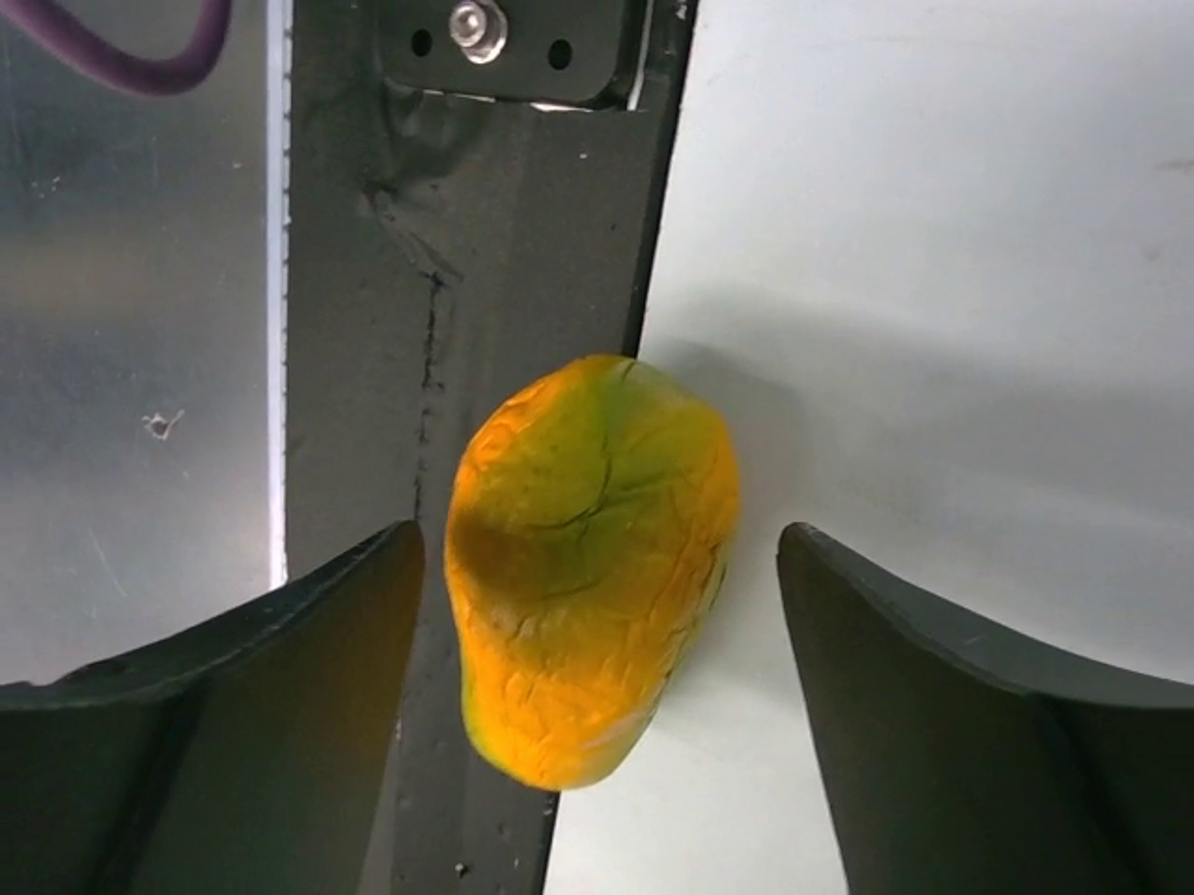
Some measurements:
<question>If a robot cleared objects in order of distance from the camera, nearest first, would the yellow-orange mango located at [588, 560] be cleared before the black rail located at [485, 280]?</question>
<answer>yes</answer>
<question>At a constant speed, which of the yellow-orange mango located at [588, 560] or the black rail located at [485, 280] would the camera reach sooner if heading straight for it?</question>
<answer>the yellow-orange mango</answer>
